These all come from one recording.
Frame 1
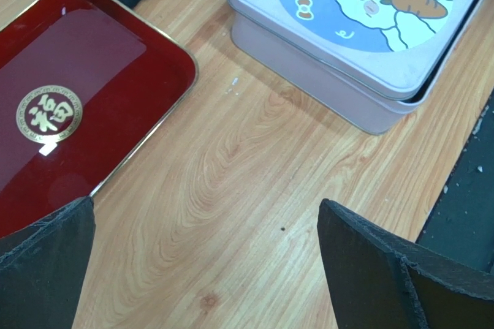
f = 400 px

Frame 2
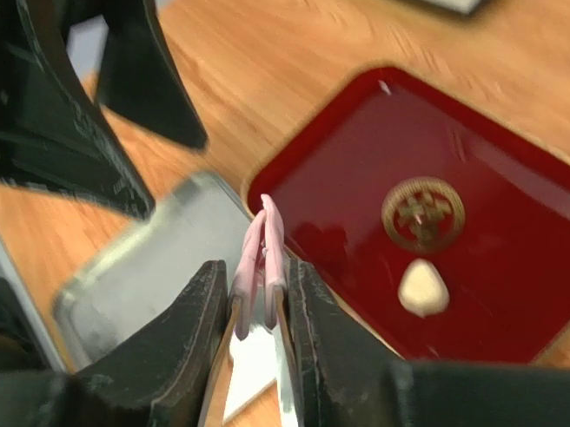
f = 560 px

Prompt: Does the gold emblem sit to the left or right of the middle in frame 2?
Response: right

